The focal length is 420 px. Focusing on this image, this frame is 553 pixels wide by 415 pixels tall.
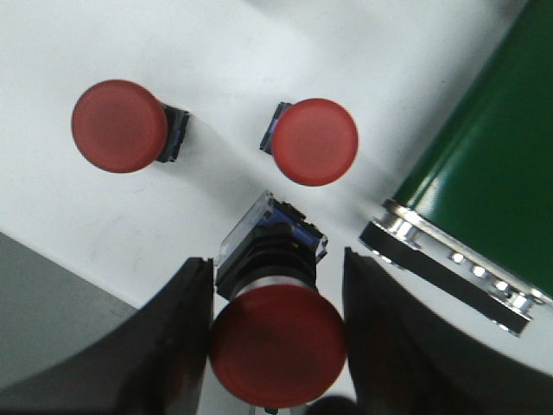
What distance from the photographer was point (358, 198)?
0.265 meters

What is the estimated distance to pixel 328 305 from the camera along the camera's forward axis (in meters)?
0.114

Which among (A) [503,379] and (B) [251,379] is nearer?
(A) [503,379]

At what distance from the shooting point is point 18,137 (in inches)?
9.60

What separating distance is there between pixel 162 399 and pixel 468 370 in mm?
51

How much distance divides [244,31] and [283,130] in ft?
0.312

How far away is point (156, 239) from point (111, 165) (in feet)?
0.303

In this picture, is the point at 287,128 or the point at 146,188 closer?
the point at 287,128

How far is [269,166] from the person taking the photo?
10.19 inches

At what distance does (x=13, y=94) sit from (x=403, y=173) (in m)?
0.232

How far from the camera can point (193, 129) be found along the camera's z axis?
0.252m

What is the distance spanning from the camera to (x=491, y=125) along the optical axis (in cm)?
19.2

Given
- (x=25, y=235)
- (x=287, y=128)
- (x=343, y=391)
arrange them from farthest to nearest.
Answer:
(x=343, y=391) → (x=25, y=235) → (x=287, y=128)

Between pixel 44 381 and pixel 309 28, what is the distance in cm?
22.7

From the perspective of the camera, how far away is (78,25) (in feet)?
0.778

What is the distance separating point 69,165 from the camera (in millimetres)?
249

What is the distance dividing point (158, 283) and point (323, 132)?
5.90 inches

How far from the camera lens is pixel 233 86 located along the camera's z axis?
0.250 metres

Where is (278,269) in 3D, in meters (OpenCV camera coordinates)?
(0.000, 0.024, 0.127)

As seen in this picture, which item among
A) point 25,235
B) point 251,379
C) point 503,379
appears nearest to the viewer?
point 503,379

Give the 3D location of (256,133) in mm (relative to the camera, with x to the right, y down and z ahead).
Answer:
(-13, -33, 255)

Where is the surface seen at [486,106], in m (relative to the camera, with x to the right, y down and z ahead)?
(0.094, -0.036, 0.191)

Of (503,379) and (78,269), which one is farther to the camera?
(78,269)
